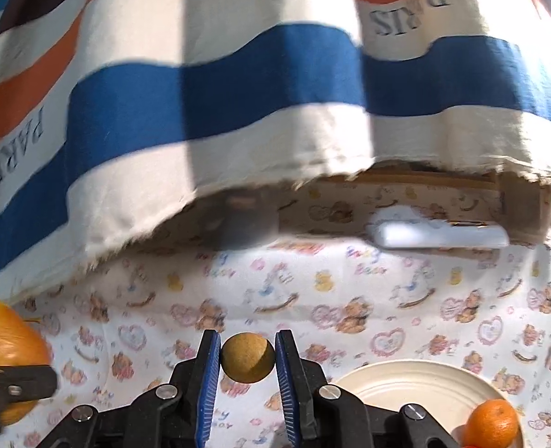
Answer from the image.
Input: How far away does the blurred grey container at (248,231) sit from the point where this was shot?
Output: About 10.0 inches.
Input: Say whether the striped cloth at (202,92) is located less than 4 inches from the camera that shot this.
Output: No.
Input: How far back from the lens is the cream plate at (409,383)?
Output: About 8.8 inches.
